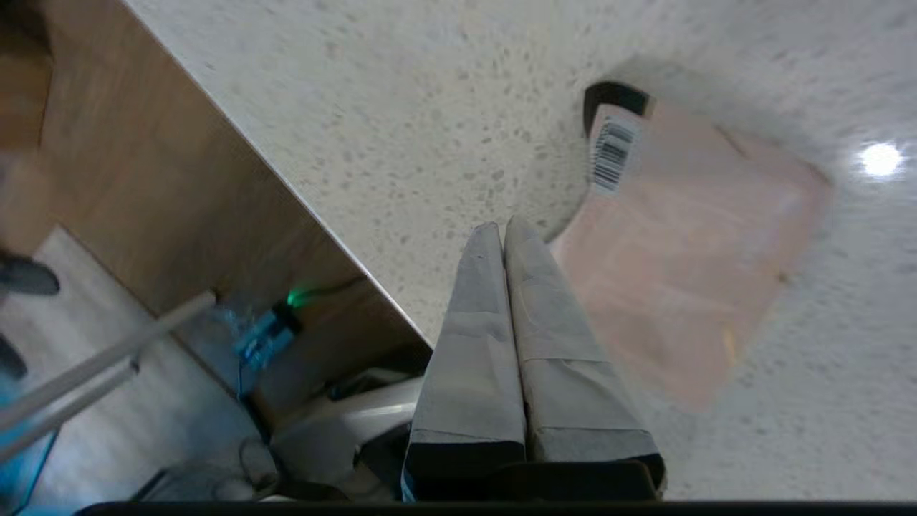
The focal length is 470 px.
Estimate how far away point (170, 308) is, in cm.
129.1
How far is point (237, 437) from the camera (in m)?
1.359
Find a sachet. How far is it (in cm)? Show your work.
Pixel: (688, 243)
Endpoints: (582, 199), (775, 298)
Size in pixels = √((775 − 582)² + (298 − 199)²) = 217 px
Physical size ≈ 8.4 cm
Distance from the camera = focal length × physical size ÷ size in pixels = 470 × 8.4 ÷ 217 = 18.2 cm
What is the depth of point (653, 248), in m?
0.173
